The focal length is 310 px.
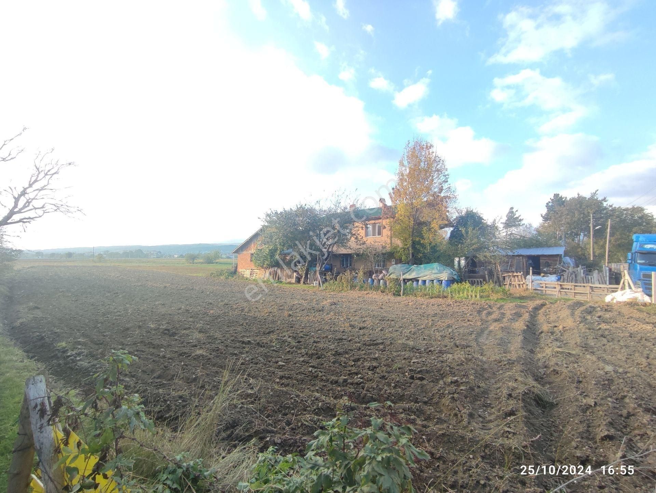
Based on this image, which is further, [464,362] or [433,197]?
[433,197]

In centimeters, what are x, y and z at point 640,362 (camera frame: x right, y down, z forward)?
(592, 219, 589)

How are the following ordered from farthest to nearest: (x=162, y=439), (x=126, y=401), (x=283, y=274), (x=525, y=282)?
(x=283, y=274) → (x=525, y=282) → (x=162, y=439) → (x=126, y=401)

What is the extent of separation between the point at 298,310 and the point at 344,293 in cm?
687

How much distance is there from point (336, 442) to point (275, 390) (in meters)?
3.16

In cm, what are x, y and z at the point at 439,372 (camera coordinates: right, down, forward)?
(195, 220, 542)

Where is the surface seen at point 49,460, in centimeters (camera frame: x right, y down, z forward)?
(-144, 110, 160)

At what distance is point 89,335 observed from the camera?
777cm

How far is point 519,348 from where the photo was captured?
698cm

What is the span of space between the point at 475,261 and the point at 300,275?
13403 millimetres

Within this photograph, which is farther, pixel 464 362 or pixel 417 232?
pixel 417 232

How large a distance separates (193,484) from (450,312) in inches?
428

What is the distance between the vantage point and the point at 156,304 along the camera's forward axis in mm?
12953

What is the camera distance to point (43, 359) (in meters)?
6.20

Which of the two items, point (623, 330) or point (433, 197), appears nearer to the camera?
point (623, 330)

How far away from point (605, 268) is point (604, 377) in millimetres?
19816

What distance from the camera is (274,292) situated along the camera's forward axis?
1919 centimetres

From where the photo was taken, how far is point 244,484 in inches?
84.5

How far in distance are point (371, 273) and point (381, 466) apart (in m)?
21.9

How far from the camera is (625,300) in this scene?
1226cm

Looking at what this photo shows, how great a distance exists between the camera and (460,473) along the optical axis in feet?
9.37

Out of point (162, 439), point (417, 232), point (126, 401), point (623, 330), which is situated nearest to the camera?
point (126, 401)

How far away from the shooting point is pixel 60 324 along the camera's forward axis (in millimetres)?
8977
